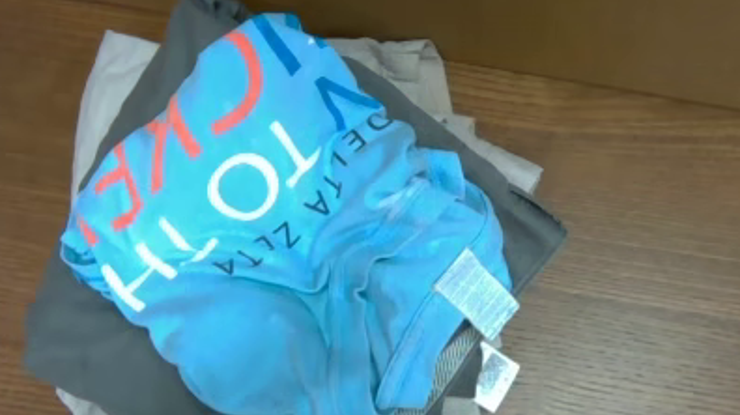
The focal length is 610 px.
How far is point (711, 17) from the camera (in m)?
0.362
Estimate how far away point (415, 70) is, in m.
0.450
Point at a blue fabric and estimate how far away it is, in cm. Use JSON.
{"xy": [273, 225], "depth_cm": 33.3}
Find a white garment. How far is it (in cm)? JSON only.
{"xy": [406, 62], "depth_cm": 44.6}
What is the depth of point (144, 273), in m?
0.329
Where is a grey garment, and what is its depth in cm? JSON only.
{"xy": [90, 354], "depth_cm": 33.2}
